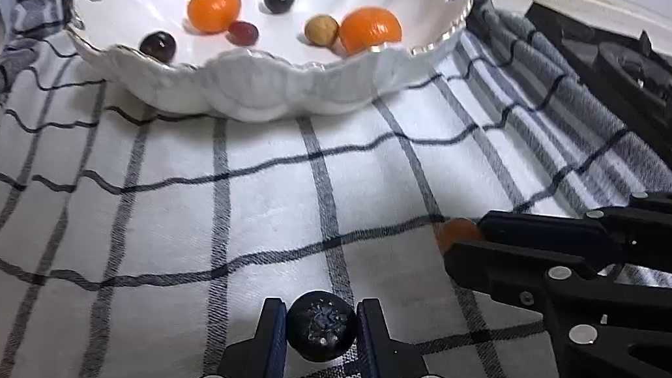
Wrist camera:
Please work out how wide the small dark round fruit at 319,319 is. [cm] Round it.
2 centimetres or so.

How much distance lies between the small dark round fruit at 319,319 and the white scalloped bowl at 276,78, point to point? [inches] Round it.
Estimated: 4 inches.

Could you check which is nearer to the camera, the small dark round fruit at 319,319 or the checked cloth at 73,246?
The nearer one is the small dark round fruit.

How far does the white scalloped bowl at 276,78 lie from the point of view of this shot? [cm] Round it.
17 centimetres from the camera.

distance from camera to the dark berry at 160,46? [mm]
Estimated at 258 millimetres.

